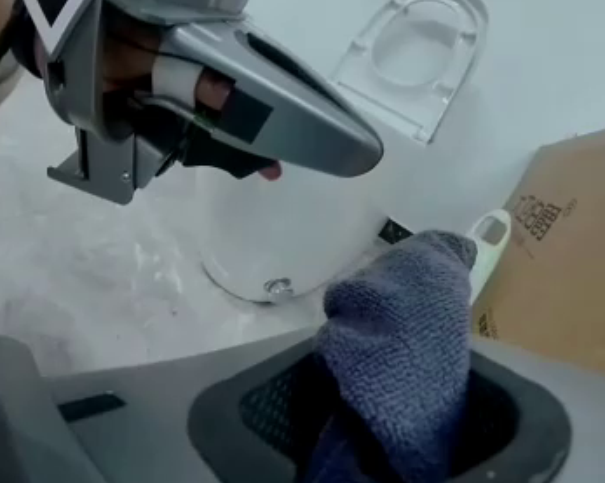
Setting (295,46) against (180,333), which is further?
(295,46)

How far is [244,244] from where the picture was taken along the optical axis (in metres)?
0.46

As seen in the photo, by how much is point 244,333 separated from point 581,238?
1.840 feet

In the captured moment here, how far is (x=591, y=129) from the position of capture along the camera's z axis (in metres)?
0.49

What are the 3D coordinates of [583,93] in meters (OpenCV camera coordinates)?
(0.936, -0.494, 0.469)

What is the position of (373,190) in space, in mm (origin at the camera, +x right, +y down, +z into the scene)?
(144, -103, 519)

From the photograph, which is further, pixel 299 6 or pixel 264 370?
pixel 299 6

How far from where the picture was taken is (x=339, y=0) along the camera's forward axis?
875mm

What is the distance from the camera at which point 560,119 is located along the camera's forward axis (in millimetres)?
550

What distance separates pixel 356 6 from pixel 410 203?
89.4 centimetres

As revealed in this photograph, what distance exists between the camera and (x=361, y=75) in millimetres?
652

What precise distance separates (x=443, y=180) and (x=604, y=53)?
0.81 meters

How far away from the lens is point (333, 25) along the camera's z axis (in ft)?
3.01

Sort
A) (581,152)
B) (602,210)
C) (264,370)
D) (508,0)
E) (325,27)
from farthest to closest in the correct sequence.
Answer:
(325,27) > (508,0) > (581,152) > (602,210) > (264,370)

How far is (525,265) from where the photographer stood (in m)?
0.36

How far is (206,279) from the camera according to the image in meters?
0.55

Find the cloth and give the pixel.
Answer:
(400,353)

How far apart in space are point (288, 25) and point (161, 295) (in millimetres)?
1248
